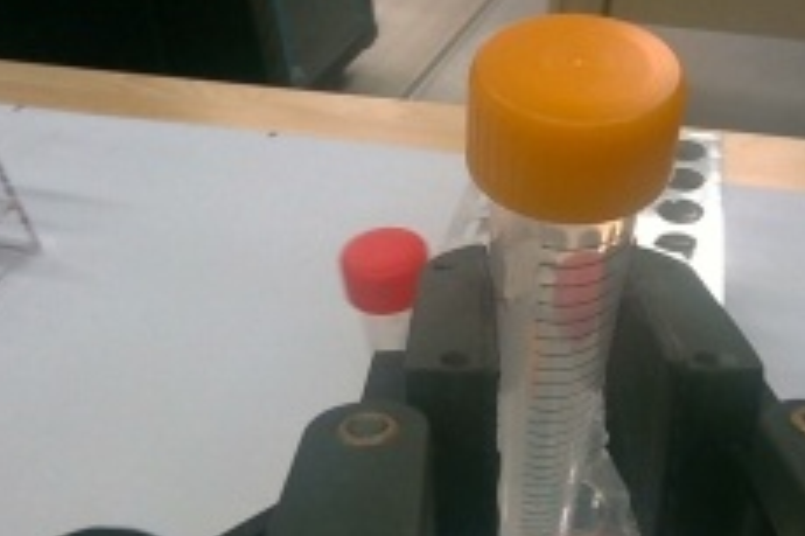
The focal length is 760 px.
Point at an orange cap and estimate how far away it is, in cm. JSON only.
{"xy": [575, 99], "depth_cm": 6.0}
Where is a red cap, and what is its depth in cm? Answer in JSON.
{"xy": [386, 253], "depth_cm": 17.6}
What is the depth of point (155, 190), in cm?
44.9
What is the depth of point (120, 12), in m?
1.362
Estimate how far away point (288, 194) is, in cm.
44.3
